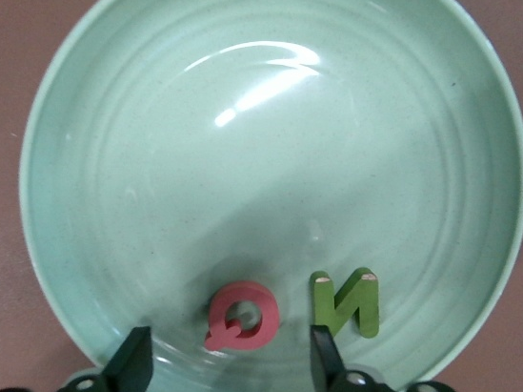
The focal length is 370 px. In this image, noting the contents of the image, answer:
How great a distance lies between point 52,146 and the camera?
0.14 m

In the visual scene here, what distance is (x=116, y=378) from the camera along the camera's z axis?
4.51 inches

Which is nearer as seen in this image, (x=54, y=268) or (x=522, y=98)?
(x=54, y=268)

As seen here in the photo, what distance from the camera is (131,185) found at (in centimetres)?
16.1

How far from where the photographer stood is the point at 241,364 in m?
0.17

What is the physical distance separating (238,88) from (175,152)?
0.04 m

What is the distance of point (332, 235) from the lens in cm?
16.9

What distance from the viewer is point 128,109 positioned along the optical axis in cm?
15.5

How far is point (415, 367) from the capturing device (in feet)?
0.53

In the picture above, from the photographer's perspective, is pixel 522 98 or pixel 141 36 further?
pixel 522 98

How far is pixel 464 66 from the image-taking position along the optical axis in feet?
0.47

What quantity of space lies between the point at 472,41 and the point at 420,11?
0.071 ft

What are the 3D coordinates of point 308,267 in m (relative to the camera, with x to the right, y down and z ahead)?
(0.022, 0.033, 0.171)

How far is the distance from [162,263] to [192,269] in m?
0.01

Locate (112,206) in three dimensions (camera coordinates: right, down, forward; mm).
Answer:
(-66, 5, 160)

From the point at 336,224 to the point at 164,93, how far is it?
0.311ft

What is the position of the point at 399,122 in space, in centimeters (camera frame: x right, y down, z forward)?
(6.0, -3.2, 16.1)

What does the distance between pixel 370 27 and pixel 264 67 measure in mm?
45

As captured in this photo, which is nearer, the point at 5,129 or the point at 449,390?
the point at 449,390

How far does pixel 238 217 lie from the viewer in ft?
0.55

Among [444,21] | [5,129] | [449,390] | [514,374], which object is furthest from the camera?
[514,374]

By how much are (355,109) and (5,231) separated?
16.6cm

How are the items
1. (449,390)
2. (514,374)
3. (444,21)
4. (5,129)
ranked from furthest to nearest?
(514,374) > (5,129) > (444,21) > (449,390)
